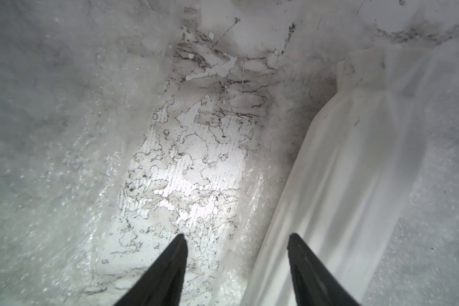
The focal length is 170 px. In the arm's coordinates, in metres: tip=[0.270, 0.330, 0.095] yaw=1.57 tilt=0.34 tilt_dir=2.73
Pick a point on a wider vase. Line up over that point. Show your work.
Wider vase: pixel (344, 172)
Spot straight below the gripper: (228, 188)
Error right in the image ≈ 0.074 m
Error up in the image ≈ 0.032 m
Image right, in the arm's axes = (cos(yaw), sin(yaw)) = (cos(1.57), sin(1.57)) = (0.001, 1.000)
Image up, in the arm's axes = (-sin(yaw), cos(yaw)) = (-1.000, 0.001)
Move = error right · image right + error up · image up = 0.074 · (0.001, 1.000) + 0.032 · (-1.000, 0.001) = (-0.032, 0.074) m
Goal = tip + move = (0.270, 0.330) + (-0.032, 0.074) = (0.238, 0.404) m
Length of the move = √((-0.032)² + 0.074²) = 0.081 m
Already lined up (within 0.02 m)? 0.081 ≥ 0.02, so no
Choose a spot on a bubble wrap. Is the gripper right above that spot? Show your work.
Bubble wrap: pixel (254, 195)
Spot straight below the gripper: (228, 188)
Error right in the image ≈ 0.027 m
Error up in the image ≈ -0.009 m
Image right, in the arm's axes = (cos(yaw), sin(yaw)) = (cos(1.57), sin(1.57)) = (0.001, 1.000)
Image up, in the arm's axes = (-sin(yaw), cos(yaw)) = (-1.000, 0.001)
Move = error right · image right + error up · image up = 0.027 · (0.001, 1.000) + (-0.009) · (-1.000, 0.001) = (0.009, 0.027) m
Goal = tip + move = (0.270, 0.330) + (0.009, 0.027) = (0.279, 0.357) m
Length of the move = √(0.009² + 0.027²) = 0.028 m
Lined up (within 0.02 m)? 0.028 ≥ 0.02, so no
